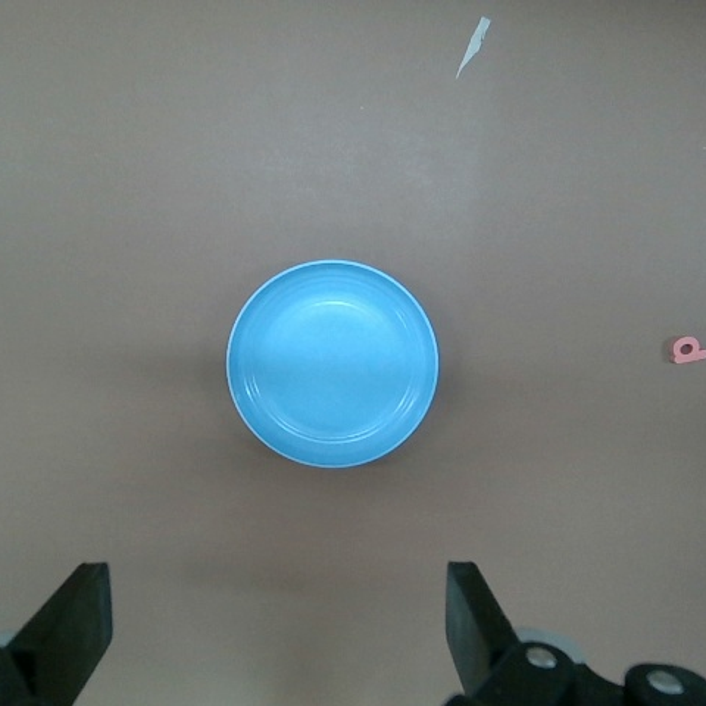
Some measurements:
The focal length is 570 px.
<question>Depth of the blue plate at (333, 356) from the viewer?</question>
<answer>Close to 55.0 centimeters.</answer>
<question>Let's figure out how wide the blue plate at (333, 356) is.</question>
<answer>I'd put it at 19.6 centimeters.</answer>
